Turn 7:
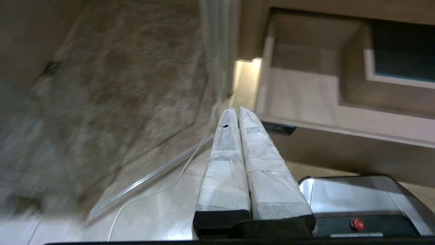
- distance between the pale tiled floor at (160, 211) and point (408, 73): 0.995m
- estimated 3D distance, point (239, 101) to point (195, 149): 0.294m
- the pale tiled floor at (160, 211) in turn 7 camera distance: 0.795m
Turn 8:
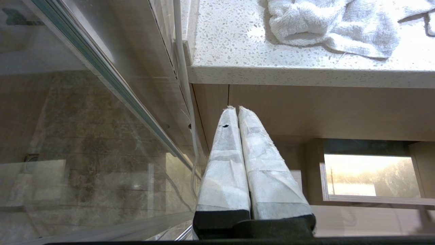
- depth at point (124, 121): 1.101m
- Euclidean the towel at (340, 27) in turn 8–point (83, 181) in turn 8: 1.114m
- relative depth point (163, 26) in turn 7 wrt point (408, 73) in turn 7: 0.357m
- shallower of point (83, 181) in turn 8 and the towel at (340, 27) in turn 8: the towel at (340, 27) in turn 8
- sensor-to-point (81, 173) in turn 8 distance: 1.022m
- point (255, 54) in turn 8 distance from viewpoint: 0.269m
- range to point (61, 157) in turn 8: 1.051m
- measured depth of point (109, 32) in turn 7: 1.118m
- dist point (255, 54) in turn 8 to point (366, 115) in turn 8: 0.322m
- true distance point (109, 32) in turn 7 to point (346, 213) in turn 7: 1.252m
